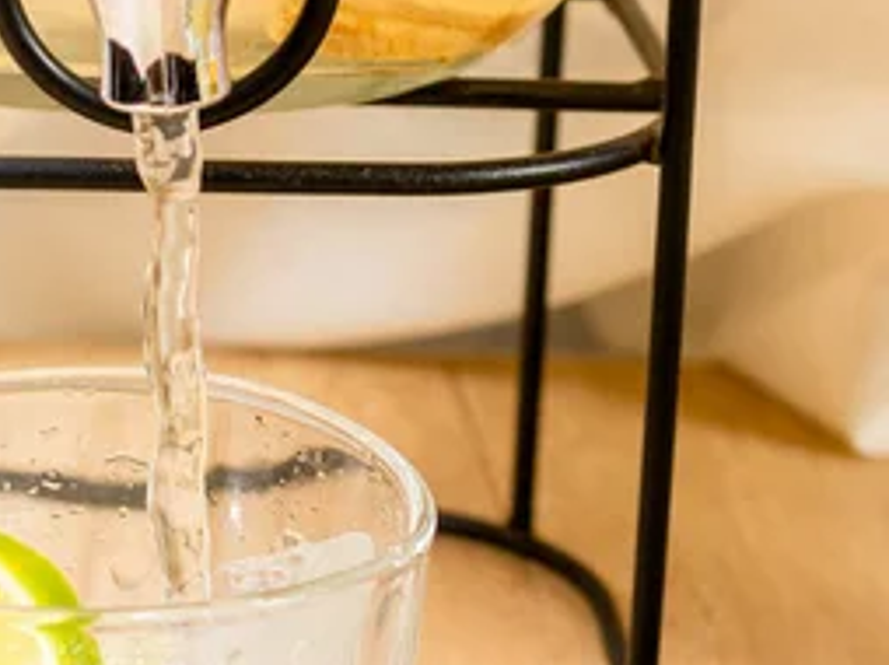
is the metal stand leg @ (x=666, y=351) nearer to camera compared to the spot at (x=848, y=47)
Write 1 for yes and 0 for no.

1

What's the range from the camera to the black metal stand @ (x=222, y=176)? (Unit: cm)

About 67.4 cm

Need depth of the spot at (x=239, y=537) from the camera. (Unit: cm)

About 64.8 cm

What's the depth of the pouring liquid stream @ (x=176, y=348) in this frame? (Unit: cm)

About 61.2 cm

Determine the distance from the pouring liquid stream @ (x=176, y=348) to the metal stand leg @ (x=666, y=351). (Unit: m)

About 0.104 m

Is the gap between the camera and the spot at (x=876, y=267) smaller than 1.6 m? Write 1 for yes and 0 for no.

1

